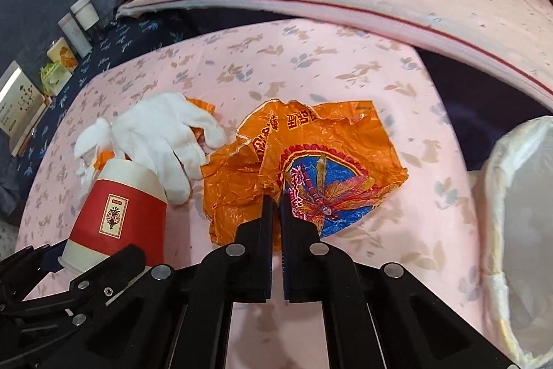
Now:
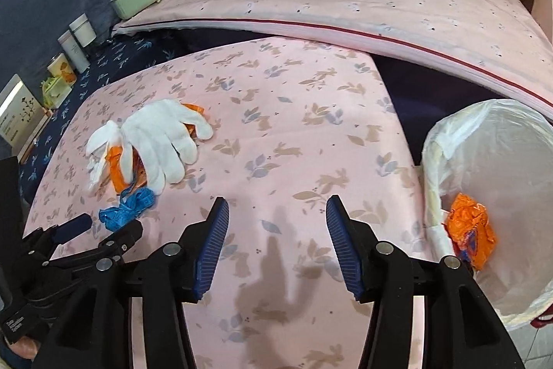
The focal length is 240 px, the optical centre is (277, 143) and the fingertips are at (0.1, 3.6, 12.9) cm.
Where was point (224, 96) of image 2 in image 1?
[240, 89]
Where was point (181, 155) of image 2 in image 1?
[185, 167]
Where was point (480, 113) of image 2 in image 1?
[537, 132]
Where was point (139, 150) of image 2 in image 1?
[134, 159]
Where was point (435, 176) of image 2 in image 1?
[500, 211]
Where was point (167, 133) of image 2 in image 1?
[168, 138]
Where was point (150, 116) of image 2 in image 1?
[147, 116]
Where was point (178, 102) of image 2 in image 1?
[182, 96]
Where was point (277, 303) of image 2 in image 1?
[310, 360]
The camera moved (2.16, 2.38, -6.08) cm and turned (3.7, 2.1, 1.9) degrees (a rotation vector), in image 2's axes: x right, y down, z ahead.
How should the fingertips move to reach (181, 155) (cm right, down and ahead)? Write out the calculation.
Same point in image 1: (185, 167)
Lens distortion: small
Corrected for the turn = (185, 167) rotated by (-3.7, -2.1, -1.9) degrees = (175, 187)
Shift in y = 187 - 155 = 32 px
Pixels from centre = 187 - 143 = 44 px
Depth = (focal length · move down - pixels from centre · move ahead) / shift = (240 · 2.38 - 44 · (-6.08)) / 32 = (571.2 - (-267.52)) / 32 = 838.72 / 32 = 26.2 cm
Right of the camera ≈ -11.1 cm
Down from the camera ≈ 1.3 cm
Offset = (right, down, depth) - fingertips = (-11.1, 1.3, 26.2) - (0.1, 3.6, 12.9) = (-11.2, -2.3, 13.3) cm
Between the fingers? no
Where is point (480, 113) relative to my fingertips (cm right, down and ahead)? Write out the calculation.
Same point in image 1: (537, 132)
Lens distortion: too large to triangulate
Depth by eye ≈ 19.3 cm
Right of the camera ≈ 22.5 cm
Down from the camera ≈ -3.4 cm
Offset = (right, down, depth) - fingertips = (22.5, -3.4, 19.3) - (0.1, 3.6, 12.9) = (22.4, -7.0, 6.4) cm
Between the fingers? no
